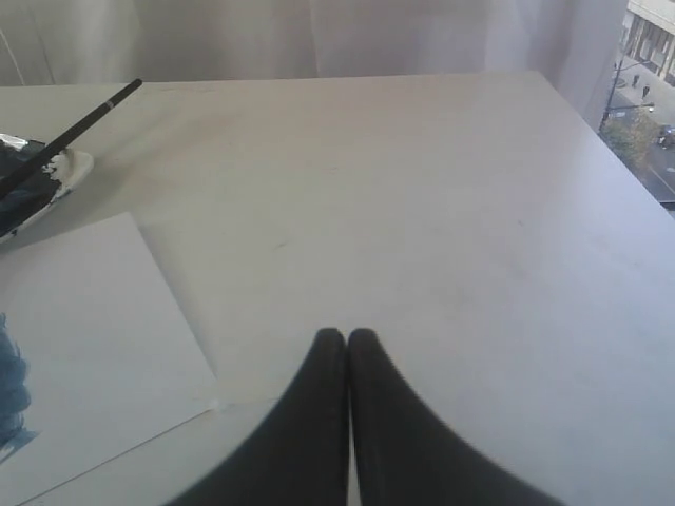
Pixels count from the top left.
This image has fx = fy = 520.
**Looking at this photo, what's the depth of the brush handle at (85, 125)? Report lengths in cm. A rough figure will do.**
53cm.

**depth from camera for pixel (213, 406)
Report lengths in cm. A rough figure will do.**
29cm.

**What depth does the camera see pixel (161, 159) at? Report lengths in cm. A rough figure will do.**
53cm.

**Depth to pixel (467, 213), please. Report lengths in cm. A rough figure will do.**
45cm.

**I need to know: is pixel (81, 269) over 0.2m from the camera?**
Yep.

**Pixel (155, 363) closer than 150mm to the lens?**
Nope.

